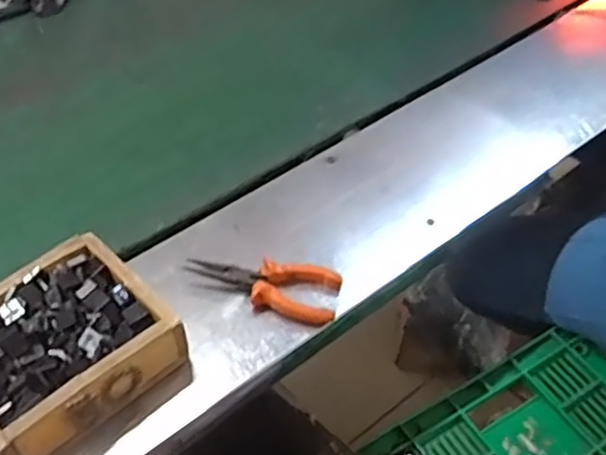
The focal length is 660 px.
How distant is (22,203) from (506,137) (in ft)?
1.977

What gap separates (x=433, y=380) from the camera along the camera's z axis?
57.88 inches

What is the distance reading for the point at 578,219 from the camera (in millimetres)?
923

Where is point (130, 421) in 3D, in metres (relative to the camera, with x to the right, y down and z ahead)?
(-0.155, 0.175, 0.568)

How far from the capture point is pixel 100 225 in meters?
0.749

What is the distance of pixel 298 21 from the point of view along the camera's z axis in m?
1.152

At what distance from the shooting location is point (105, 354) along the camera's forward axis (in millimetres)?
531

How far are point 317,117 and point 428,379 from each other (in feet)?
2.629

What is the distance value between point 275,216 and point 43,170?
28.2 centimetres

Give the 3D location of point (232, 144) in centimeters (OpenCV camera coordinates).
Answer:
(-9.5, -10.7, 87.6)

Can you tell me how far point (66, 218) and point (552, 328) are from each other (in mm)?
640

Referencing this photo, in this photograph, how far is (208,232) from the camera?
2.346ft

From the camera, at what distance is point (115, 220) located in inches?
29.66

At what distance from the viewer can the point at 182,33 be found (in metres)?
1.113

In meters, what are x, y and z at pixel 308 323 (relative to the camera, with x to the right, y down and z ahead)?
(0.004, 0.094, 0.631)

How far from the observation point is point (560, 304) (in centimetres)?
86.4

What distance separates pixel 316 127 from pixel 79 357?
1.493ft

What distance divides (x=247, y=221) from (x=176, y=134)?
23.6 centimetres
